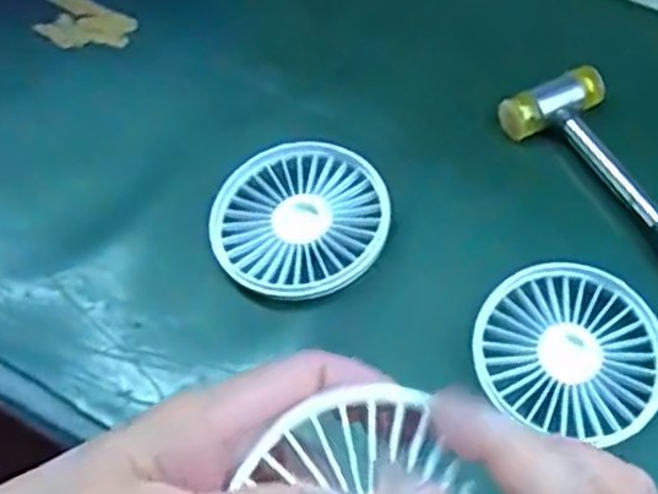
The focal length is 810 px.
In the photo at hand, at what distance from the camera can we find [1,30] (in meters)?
0.53

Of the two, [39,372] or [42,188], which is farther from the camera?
[42,188]

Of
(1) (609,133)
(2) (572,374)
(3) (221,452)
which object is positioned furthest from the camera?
(1) (609,133)

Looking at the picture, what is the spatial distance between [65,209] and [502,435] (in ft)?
1.00

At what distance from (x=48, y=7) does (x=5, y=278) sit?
19.4 centimetres

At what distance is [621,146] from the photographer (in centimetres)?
46.8

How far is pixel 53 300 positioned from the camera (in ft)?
1.38

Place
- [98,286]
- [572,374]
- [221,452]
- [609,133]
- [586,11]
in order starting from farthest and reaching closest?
[586,11] → [609,133] → [98,286] → [572,374] → [221,452]

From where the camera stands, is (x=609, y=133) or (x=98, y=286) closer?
(x=98, y=286)

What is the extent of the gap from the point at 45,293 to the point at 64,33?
184mm

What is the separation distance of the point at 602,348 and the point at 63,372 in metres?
0.25

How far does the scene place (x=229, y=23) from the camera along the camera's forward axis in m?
0.52

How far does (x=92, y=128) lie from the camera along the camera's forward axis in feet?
1.57

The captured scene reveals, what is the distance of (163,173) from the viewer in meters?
0.45

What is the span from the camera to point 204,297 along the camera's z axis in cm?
40.4

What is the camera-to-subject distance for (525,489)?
216 mm

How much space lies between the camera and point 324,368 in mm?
251

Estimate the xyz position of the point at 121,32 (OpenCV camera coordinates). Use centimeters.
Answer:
(-12.7, -13.3, 51.8)

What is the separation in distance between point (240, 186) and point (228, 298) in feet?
0.21

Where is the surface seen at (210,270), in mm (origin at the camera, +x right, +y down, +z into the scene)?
(-57, 11, 409)

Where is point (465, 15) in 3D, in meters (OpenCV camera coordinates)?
(0.091, -0.155, 0.531)

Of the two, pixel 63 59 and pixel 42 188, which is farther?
pixel 63 59

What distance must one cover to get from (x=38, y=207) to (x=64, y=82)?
9.3 cm
